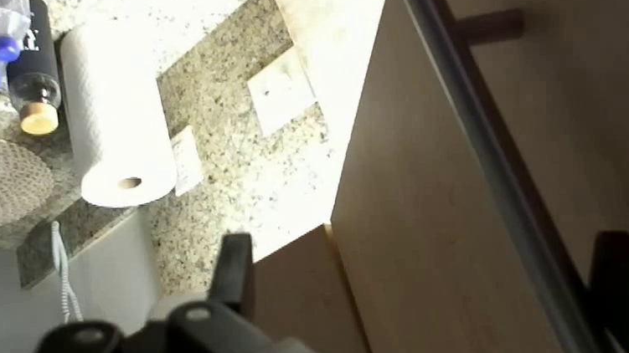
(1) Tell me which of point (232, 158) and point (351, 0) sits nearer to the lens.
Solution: Point (351, 0)
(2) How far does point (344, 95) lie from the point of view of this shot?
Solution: 903 mm
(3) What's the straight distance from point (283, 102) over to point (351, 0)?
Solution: 208 mm
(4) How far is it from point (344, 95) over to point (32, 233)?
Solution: 900 mm
